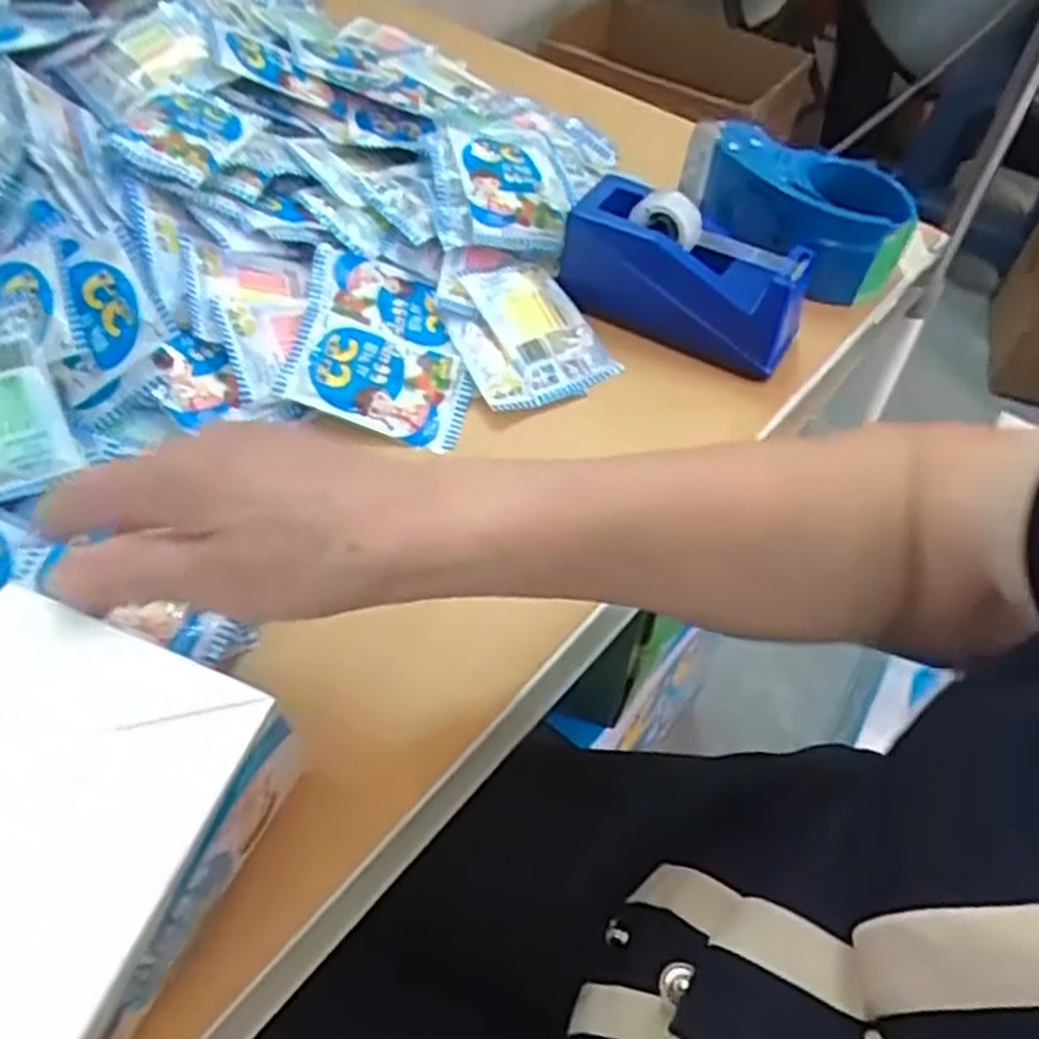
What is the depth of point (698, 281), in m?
0.510
